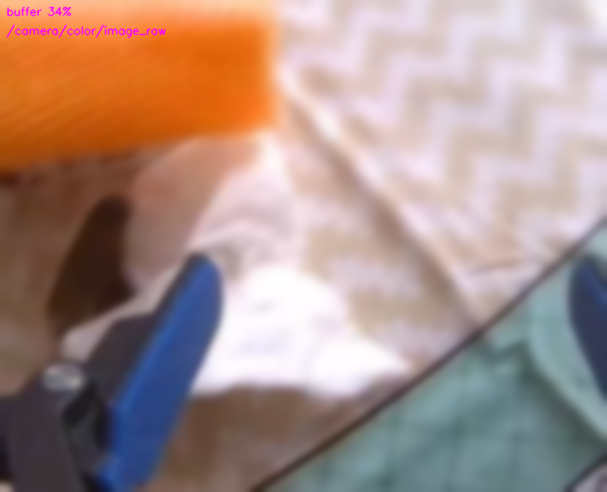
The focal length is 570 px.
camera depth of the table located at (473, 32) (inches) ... 10.5
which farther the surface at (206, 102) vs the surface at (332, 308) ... surface at (332, 308)
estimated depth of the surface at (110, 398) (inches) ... 3.4
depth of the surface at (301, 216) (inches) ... 10.0
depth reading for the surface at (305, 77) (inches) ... 10.7
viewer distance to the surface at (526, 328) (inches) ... 9.0
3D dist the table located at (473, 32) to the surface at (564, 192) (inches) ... 3.8
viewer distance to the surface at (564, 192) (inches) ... 9.5
